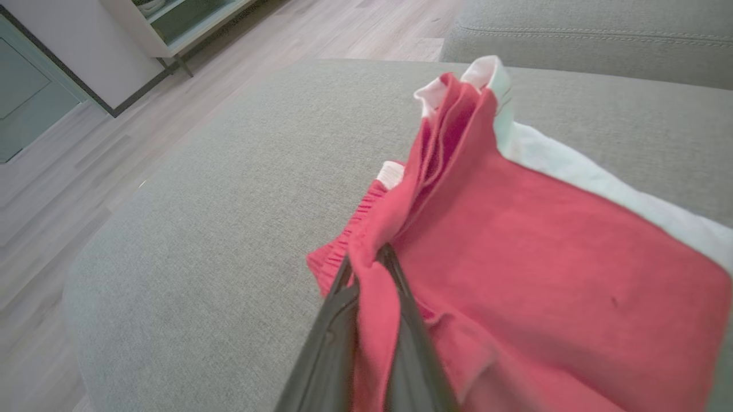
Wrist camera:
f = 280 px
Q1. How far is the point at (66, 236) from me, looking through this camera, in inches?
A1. 49

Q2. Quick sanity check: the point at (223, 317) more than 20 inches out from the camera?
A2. nope

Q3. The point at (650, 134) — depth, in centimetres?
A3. 18

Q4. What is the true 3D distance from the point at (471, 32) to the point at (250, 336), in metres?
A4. 0.50

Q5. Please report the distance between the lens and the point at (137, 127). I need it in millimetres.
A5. 1648

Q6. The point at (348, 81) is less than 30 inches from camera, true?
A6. yep

